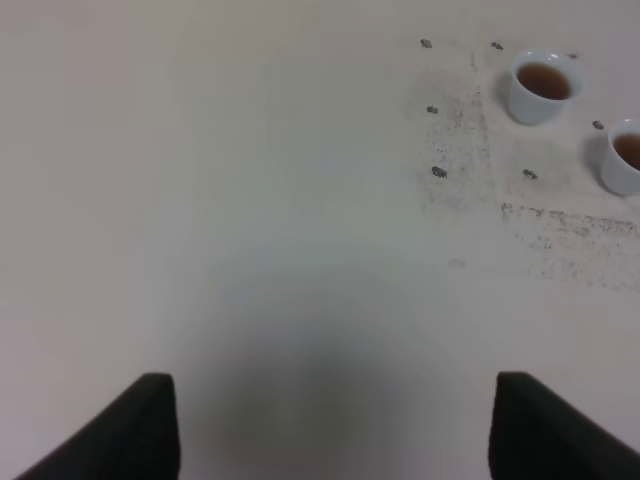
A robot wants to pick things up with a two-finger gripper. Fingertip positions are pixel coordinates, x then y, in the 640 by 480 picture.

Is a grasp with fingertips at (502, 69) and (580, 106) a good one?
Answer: Yes

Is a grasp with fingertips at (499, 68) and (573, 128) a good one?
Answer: Yes

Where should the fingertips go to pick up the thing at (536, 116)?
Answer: [[490, 77], [578, 119]]

